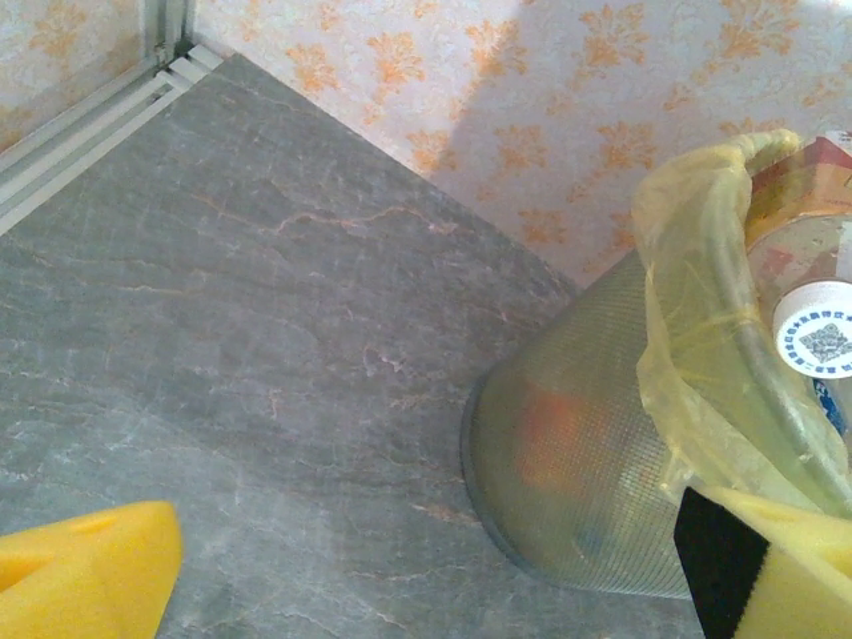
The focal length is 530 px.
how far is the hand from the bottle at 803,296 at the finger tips About 16.0 centimeters
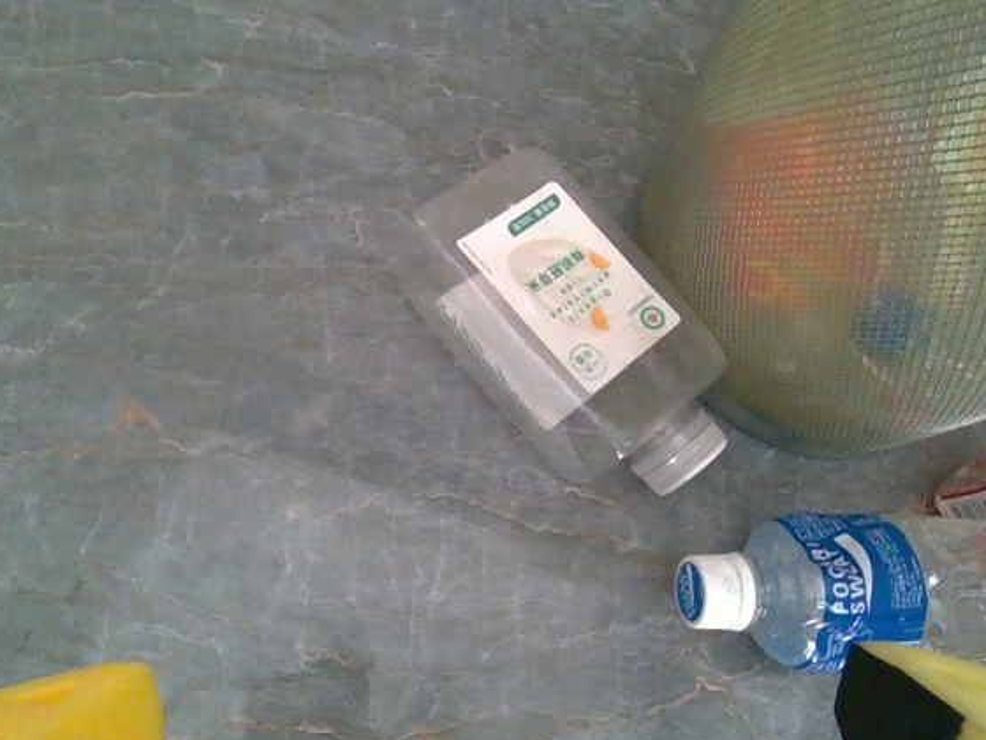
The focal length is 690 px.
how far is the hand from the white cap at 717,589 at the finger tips About 20.4 centimeters
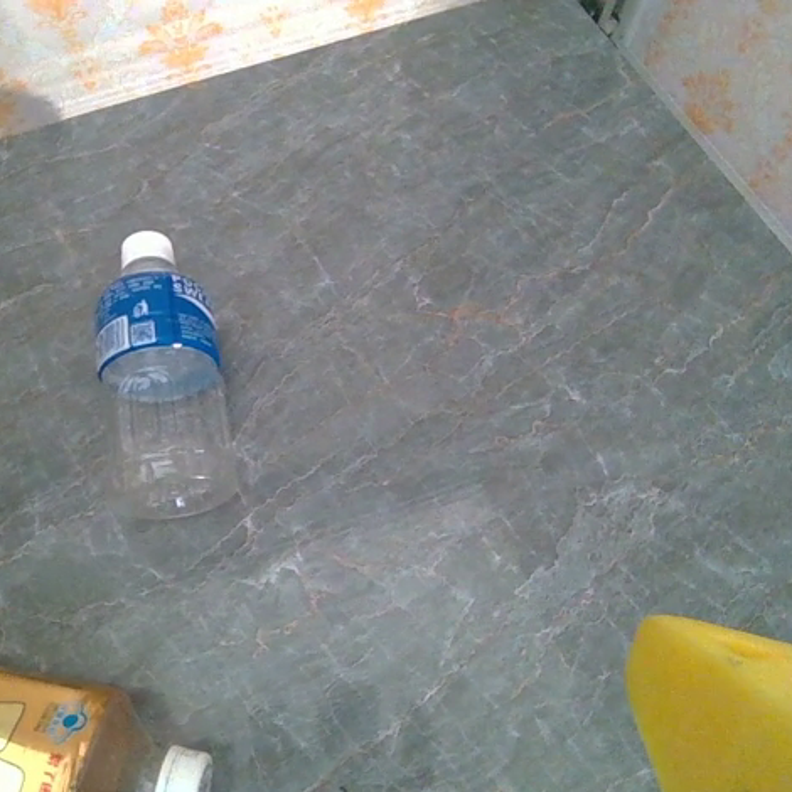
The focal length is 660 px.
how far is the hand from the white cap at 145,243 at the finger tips About 32.0 centimeters
